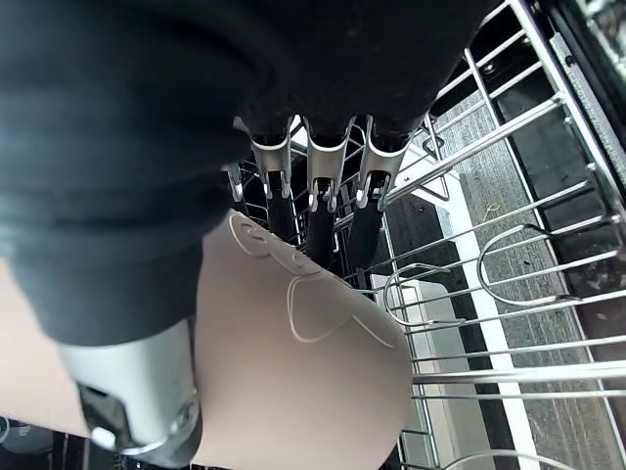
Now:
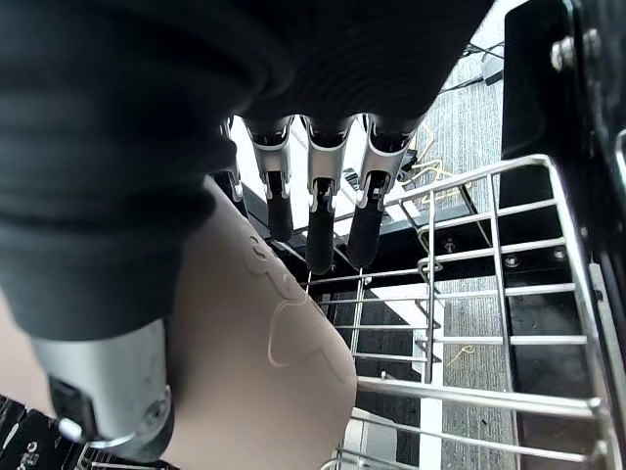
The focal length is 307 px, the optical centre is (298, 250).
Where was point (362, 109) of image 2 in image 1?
on the gripper
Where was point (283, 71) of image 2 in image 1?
on the gripper
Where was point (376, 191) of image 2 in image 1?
on the gripper
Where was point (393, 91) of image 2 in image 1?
on the gripper
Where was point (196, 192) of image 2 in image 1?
on the gripper
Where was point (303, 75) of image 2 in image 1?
on the gripper
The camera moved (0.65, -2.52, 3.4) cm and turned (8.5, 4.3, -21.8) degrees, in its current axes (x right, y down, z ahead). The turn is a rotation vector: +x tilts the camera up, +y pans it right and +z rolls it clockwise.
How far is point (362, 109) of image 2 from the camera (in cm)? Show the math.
Match in image 1: it moves with the camera, so can't triangulate
Depth ~ 7.7 cm
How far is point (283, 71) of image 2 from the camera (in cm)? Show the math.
Match in image 1: it moves with the camera, so can't triangulate
Depth ~ 6.1 cm
